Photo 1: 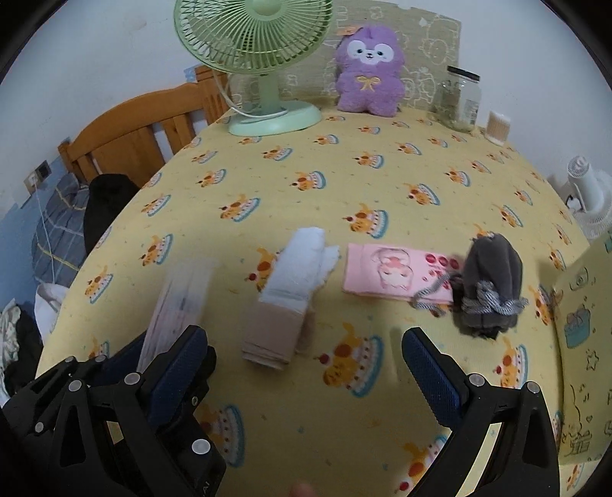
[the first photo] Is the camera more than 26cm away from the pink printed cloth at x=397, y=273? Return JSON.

{"answer": false}

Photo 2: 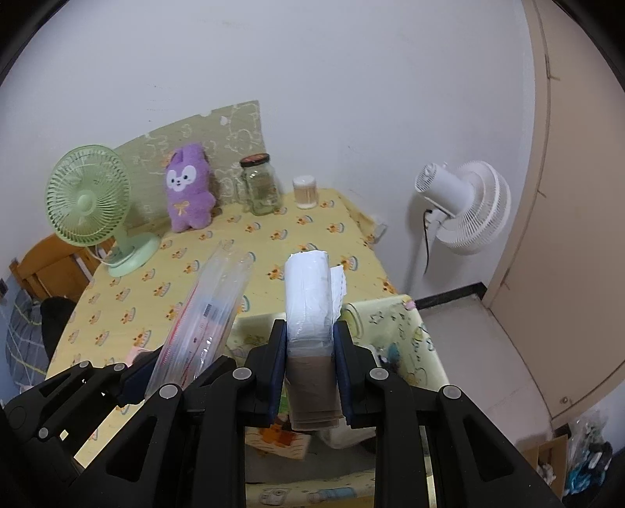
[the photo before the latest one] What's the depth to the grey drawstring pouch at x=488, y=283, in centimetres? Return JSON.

{"answer_cm": 10}

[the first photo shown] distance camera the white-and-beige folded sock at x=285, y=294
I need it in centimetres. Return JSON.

{"answer_cm": 13}

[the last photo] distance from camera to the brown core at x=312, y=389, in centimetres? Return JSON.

{"answer_cm": 10}

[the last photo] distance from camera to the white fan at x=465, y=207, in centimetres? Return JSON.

{"answer_cm": 53}

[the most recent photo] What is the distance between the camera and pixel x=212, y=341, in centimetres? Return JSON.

{"answer_cm": 11}

